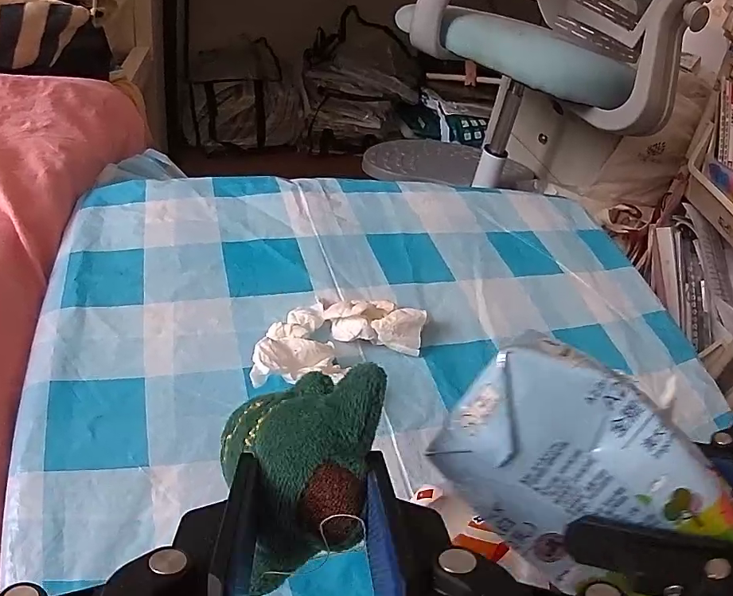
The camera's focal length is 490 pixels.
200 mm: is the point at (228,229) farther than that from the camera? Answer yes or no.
Yes.

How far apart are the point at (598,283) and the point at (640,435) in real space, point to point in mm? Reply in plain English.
314 mm or so.

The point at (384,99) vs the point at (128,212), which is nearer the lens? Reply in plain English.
The point at (128,212) is closer to the camera.

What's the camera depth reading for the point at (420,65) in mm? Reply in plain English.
About 1451 mm from the camera.

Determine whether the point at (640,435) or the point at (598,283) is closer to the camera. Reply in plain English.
Looks like the point at (640,435).

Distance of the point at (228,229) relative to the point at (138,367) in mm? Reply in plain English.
~137 mm

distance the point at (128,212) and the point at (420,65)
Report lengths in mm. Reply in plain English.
1350 mm

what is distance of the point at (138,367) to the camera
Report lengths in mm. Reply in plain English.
The depth is 249 mm.

